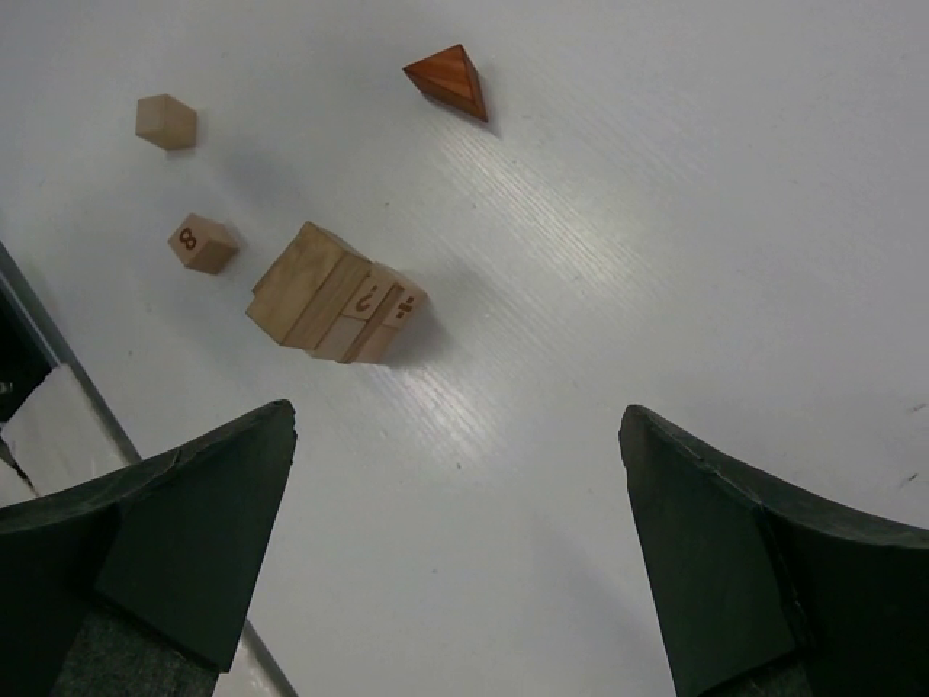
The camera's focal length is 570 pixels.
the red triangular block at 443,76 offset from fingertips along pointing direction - 0.278 m
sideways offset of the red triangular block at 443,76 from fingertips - 0.018 m to the left
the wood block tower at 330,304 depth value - 0.302 m
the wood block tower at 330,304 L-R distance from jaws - 0.073 m to the left
